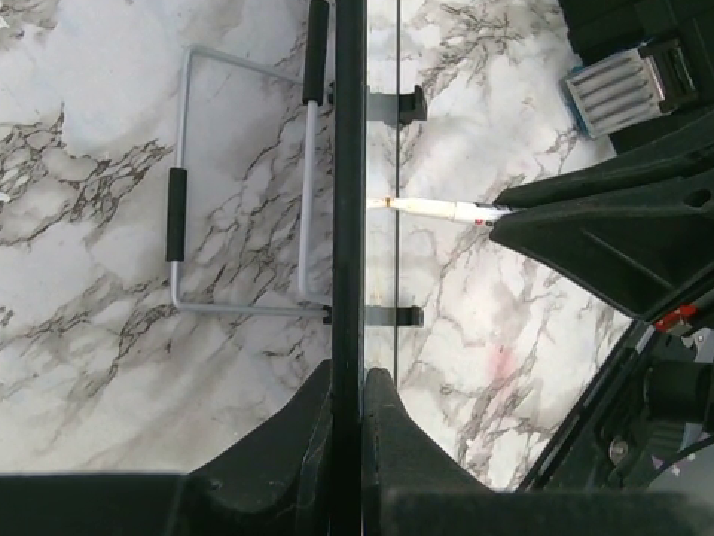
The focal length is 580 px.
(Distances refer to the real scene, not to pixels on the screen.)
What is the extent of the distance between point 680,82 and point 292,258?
36.4 cm

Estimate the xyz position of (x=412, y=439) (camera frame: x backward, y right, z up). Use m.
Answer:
(-0.093, 0.009, -0.028)

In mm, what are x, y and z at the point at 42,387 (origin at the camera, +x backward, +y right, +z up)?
(-295, -160, -61)

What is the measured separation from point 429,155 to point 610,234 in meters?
0.23

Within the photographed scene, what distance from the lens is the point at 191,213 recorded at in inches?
13.61

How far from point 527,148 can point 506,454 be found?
0.881 feet

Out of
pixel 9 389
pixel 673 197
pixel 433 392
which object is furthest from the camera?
pixel 433 392

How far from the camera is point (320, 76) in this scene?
39.4 cm

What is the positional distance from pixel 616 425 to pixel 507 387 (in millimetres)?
158

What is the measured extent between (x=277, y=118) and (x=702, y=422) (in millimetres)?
469

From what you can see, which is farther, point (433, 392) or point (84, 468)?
point (433, 392)

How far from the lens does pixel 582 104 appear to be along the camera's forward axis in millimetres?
550

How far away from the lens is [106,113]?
1.062ft

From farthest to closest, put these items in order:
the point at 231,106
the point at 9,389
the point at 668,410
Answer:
the point at 668,410 → the point at 231,106 → the point at 9,389

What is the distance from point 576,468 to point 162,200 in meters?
0.44

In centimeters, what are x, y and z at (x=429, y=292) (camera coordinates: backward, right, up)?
(-44.5, 5.5, -1.9)

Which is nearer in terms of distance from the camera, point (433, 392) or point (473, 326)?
point (433, 392)

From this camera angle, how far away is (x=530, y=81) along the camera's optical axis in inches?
20.81

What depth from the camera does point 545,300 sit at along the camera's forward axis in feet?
1.71

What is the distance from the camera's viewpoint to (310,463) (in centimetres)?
8.2

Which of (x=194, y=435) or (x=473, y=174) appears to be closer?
(x=194, y=435)

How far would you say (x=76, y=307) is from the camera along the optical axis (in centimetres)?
30.8

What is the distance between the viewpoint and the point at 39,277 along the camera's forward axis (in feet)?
0.98
